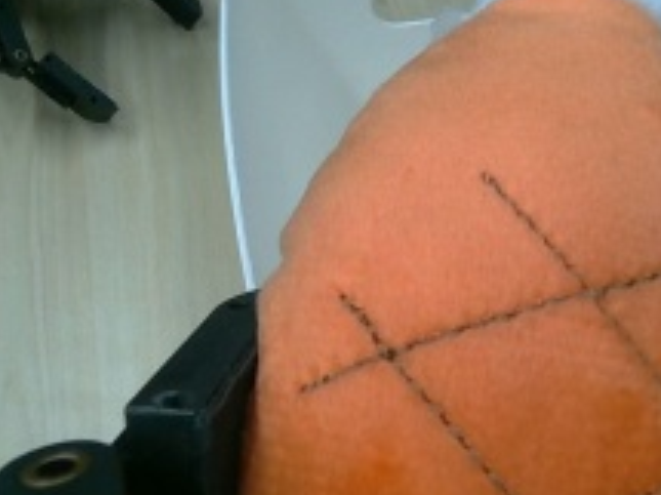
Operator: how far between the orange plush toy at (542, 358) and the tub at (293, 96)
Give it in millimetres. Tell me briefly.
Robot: Roughly 211 millimeters.
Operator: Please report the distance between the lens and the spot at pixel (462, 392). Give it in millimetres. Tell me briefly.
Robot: Close to 64 millimeters.
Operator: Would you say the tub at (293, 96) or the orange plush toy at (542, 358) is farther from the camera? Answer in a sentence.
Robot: That's the tub.
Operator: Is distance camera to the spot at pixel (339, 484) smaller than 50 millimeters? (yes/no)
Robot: No
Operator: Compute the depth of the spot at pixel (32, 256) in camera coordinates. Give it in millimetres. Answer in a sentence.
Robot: The spot at pixel (32, 256) sits about 352 millimeters away.
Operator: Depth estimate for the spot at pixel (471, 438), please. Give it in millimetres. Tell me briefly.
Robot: Roughly 63 millimeters from the viewpoint.
